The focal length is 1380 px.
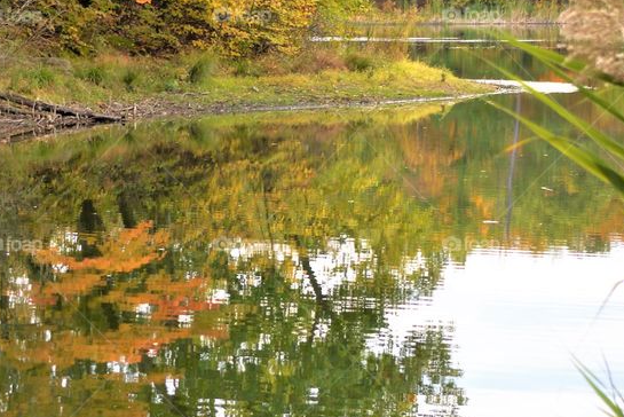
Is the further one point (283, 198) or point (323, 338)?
point (283, 198)

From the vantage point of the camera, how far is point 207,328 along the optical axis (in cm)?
927

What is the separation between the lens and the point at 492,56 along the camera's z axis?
53.0m

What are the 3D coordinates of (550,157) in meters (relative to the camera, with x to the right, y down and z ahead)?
(3.88, -0.82, 22.95)

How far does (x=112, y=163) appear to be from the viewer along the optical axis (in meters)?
19.4

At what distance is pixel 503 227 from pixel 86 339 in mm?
6899

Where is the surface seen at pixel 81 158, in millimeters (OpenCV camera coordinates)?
(-3328, -725, 19906)

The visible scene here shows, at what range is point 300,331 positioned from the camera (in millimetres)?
9254

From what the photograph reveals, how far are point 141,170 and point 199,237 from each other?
5.62 meters

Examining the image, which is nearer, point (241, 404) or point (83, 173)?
point (241, 404)

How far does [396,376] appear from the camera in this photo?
26.6 ft

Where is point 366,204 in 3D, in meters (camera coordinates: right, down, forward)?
(0.64, -0.05, 16.32)

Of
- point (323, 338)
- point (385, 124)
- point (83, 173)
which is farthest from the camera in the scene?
point (385, 124)

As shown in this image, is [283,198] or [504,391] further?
[283,198]

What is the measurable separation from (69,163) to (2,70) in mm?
6323

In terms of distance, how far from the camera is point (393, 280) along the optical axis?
1139 cm

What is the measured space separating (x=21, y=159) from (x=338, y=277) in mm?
9131

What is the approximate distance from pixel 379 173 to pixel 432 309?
9.29 m

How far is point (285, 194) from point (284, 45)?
17.6m

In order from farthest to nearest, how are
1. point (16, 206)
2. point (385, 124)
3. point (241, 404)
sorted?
1. point (385, 124)
2. point (16, 206)
3. point (241, 404)

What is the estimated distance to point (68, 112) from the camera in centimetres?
2539

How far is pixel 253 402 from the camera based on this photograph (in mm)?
7484

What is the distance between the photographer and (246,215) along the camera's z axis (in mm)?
15068
